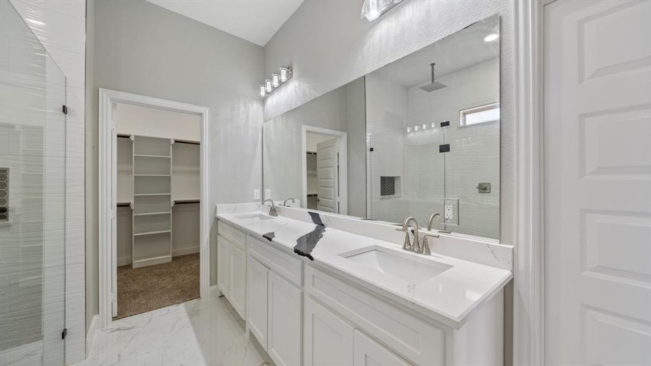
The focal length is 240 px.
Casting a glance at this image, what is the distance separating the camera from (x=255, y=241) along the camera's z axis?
5.82ft

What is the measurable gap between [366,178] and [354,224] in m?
0.33

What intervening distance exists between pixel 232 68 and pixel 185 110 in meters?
0.73

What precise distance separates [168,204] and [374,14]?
3.81m

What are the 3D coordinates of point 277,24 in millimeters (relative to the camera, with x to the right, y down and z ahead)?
(-515, -1698, 2605)

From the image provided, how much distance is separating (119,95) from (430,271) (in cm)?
278

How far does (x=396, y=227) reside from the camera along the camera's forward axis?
4.63ft

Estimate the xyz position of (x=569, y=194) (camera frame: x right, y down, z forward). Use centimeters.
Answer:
(92, 4, 92)

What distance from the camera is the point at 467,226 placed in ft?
3.80

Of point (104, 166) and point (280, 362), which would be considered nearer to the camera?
point (280, 362)

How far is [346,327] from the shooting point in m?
1.00

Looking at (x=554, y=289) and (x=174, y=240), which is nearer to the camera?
(x=554, y=289)

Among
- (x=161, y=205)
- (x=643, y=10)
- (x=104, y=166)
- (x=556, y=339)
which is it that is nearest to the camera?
(x=643, y=10)

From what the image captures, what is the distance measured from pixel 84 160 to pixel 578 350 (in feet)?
9.60

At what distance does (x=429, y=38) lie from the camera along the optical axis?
1.29 metres

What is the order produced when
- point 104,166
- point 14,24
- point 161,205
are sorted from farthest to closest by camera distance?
1. point 161,205
2. point 104,166
3. point 14,24

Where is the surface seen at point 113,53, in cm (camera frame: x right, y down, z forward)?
(-186, -114, 214)

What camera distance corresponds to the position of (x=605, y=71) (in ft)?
2.78

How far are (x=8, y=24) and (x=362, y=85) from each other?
1.81 m

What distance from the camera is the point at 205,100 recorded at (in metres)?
2.60

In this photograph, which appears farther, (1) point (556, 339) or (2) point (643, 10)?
(1) point (556, 339)

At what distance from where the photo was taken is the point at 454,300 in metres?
0.75

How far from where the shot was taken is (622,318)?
32.6 inches
